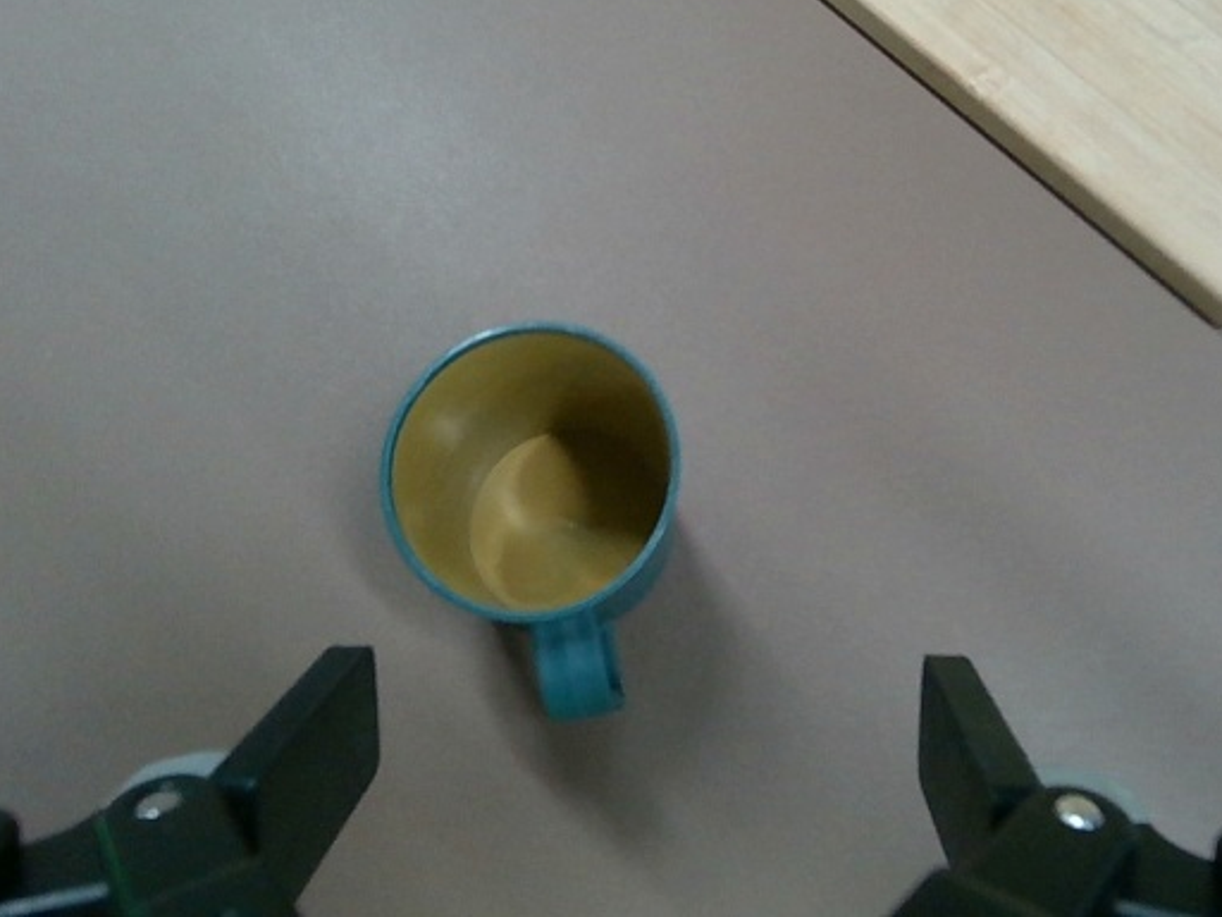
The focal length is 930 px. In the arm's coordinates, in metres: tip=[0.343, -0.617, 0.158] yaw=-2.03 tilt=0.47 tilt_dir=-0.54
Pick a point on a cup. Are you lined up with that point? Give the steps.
Cup: pixel (535, 445)
Going straight down, the gripper lands at: (664, 711)
Error right in the image ≈ -0.048 m
Error up in the image ≈ 0.095 m
Image right, in the arm's axes = (cos(yaw), sin(yaw)) = (cos(-2.03), sin(-2.03)) = (-0.443, -0.896)
Image up, in the arm's axes = (-sin(yaw), cos(yaw)) = (0.896, -0.443)
Move = error right × image right + error up × image up = -0.048 × (-0.443, -0.896) + 0.095 × (0.896, -0.443) = (0.106, 0.001) m
Goal = tip + move = (0.343, -0.617) + (0.106, 0.001) = (0.449, -0.616) m
Distance to move = √(0.106² + 0.001²) = 0.106 m
Lined up (within 0.02 m)? 0.106 ≥ 0.02, so no
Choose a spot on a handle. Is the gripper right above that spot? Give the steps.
Handle: pixel (576, 648)
Going straight down, the gripper lands at: (664, 711)
Error right in the image ≈ -0.022 m
Error up in the image ≈ 0.015 m
Image right, in the arm's axes = (cos(yaw), sin(yaw)) = (cos(-2.03), sin(-2.03)) = (-0.443, -0.896)
Image up, in the arm's axes = (-sin(yaw), cos(yaw)) = (0.896, -0.443)
Move = error right × image right + error up × image up = -0.022 × (-0.443, -0.896) + 0.015 × (0.896, -0.443) = (0.023, 0.013) m
Goal = tip + move = (0.343, -0.617) + (0.023, 0.013) = (0.366, -0.604) m
Distance to move = √(0.023² + 0.013²) = 0.026 m
Lined up (within 0.02 m)? 0.026 ≥ 0.02, so no
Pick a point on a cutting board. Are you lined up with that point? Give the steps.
Cutting board: pixel (1208, 103)
Going straight down, the gripper lands at: (664, 711)
Error right in the image ≈ 0.237 m
Error up in the image ≈ 0.241 m
Image right, in the arm's axes = (cos(yaw), sin(yaw)) = (cos(-2.03), sin(-2.03)) = (-0.443, -0.896)
Image up, in the arm's axes = (-sin(yaw), cos(yaw)) = (0.896, -0.443)
Move = error right × image right + error up × image up = 0.237 × (-0.443, -0.896) + 0.241 × (0.896, -0.443) = (0.111, -0.319) m
Goal = tip + move = (0.343, -0.617) + (0.111, -0.319) = (0.454, -0.936) m
Distance to move = √(0.111² + (-0.319)²) = 0.338 m
Lined up (within 0.02 m)? 0.338 ≥ 0.02, so no
